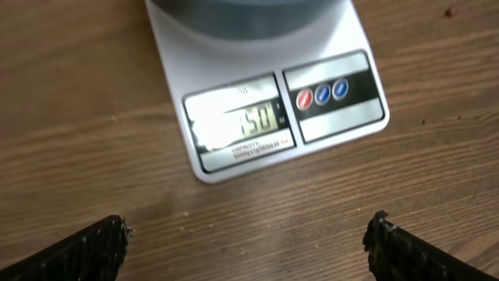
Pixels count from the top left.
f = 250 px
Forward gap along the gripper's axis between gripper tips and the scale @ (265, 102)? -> About 10.3 centimeters
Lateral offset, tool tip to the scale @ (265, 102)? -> 1.1 centimeters to the right
